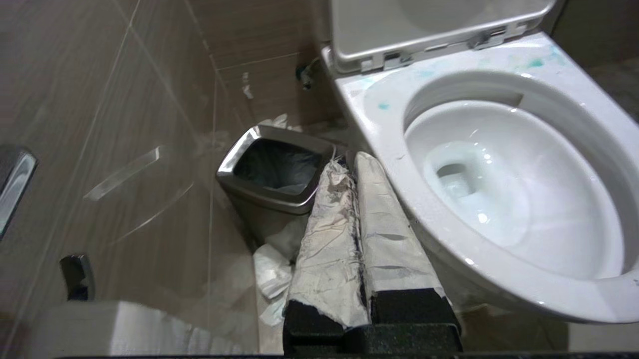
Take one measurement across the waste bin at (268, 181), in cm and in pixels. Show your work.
True size ≈ 25.4 cm
Edges: (250, 229), (288, 130)
Size in pixels = √((288 − 250)² + (229 − 130)²) = 106 px
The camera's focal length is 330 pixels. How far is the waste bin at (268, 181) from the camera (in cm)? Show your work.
Distance from the camera = focal length × true size ÷ size in pixels = 330 × 25.4 ÷ 106 = 79.1 cm
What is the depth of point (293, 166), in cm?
77.6
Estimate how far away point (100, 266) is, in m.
0.306
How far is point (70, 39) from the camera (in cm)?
35.4
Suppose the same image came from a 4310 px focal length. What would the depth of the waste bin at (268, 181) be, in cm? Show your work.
Distance from the camera = focal length × true size ÷ size in pixels = 4310 × 25.4 ÷ 106 = 1032.8 cm
